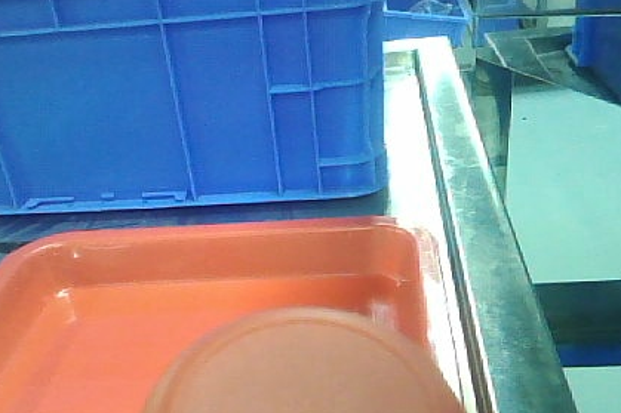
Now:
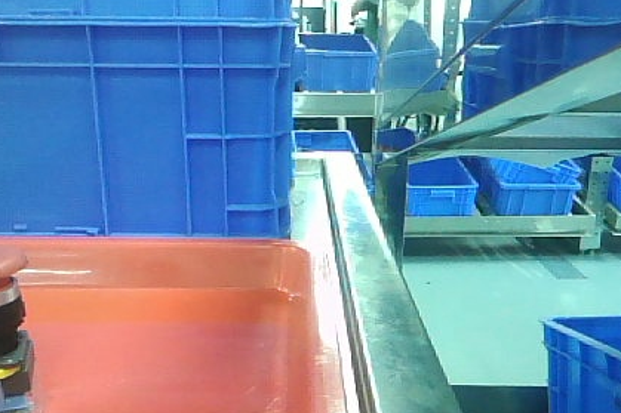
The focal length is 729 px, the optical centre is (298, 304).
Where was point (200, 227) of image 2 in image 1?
[291, 185]
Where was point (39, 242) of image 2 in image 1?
[130, 239]
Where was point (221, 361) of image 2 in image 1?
hidden
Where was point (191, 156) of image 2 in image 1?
[277, 111]
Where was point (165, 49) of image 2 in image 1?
out of view
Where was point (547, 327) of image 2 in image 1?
out of view
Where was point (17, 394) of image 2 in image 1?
out of view
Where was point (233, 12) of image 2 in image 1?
out of view
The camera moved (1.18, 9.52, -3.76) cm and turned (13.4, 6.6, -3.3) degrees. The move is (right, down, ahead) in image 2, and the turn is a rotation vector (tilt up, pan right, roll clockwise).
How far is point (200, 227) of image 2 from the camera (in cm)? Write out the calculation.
In image 1: (291, 185)
Lens distortion: small
With the camera's turn undone = (291, 185) rotated by (-13.4, -6.6, 3.3) degrees = (209, 354)
Shift in y = 354 - 227 = 127 px
Pixels from centre = 354 - 304 = 50 px
Depth = (focal length × move down - pixels from centre × move ahead) / shift = (729 × 9.52 - 50 × (-3.76)) / 127 = (6940.08 - (-188)) / 127 = 7128.08 / 127 = 56.1 cm
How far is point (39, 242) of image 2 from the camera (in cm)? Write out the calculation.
In image 1: (130, 239)
Lens distortion: small
With the camera's turn undone = (130, 239) rotated by (-13.4, -6.6, 3.3) degrees = (37, 399)
Shift in y = 399 - 242 = 157 px
Pixels from centre = 399 - 304 = 95 px
Depth = (focal length × move down - pixels from centre × move ahead) / shift = (729 × 9.52 - 95 × (-3.76)) / 157 = (6940.08 - (-357.2)) / 157 = 7297.28 / 157 = 46.5 cm
